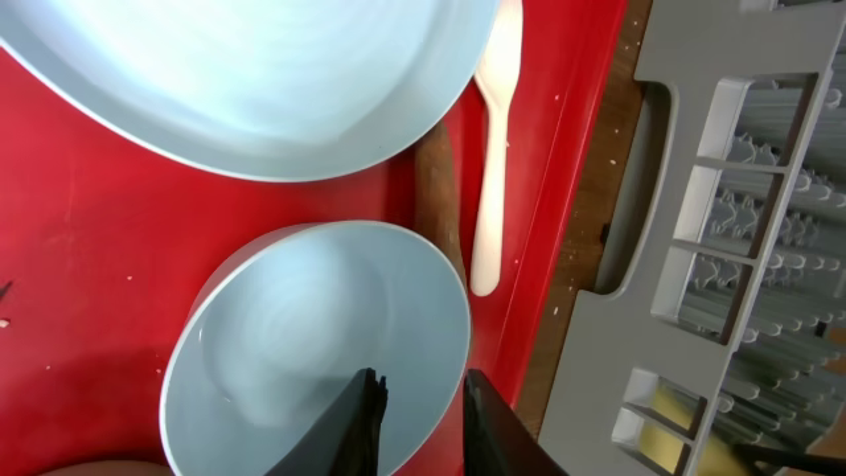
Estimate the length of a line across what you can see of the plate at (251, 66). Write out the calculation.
Physical size ≈ 14.0 cm
Edges: (54, 91), (461, 91)
Apparent size = 461 − 54 = 407 px
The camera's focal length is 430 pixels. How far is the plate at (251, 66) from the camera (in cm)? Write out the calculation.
Depth = focal length × physical size ÷ apparent size = 430 × 14.0 ÷ 407 = 14.8 cm
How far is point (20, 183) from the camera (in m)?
0.130
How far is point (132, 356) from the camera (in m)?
0.160
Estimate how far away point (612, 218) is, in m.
0.316
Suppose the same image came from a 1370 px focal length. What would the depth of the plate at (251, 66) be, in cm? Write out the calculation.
Depth = focal length × physical size ÷ apparent size = 1370 × 14.0 ÷ 407 = 47.1 cm
